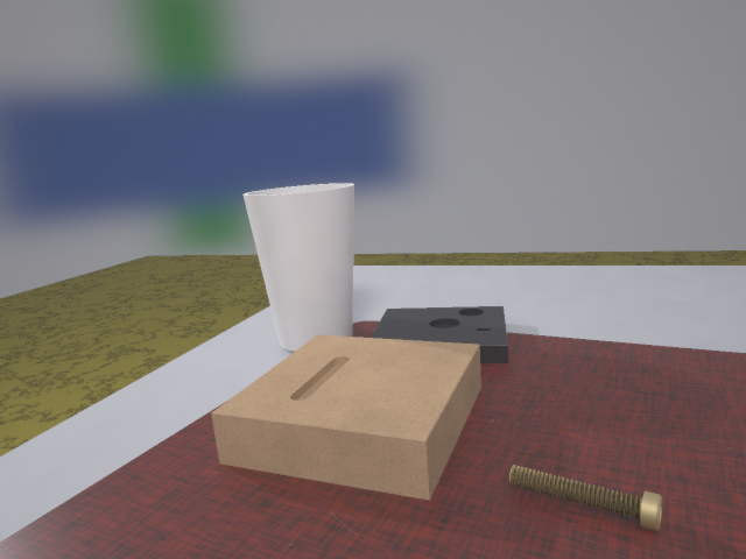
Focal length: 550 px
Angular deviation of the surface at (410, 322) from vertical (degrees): 90
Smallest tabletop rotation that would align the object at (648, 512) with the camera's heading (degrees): 55
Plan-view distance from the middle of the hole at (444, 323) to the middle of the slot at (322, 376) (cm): 13
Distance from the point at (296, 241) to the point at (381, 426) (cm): 17
